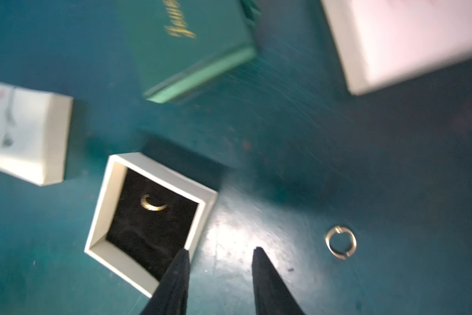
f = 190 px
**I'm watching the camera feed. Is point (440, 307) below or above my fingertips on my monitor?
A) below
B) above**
A

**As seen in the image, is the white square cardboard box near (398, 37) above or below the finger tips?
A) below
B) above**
B

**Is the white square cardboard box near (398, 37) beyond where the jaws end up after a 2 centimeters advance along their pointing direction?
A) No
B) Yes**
B

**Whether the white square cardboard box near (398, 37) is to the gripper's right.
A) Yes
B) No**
A

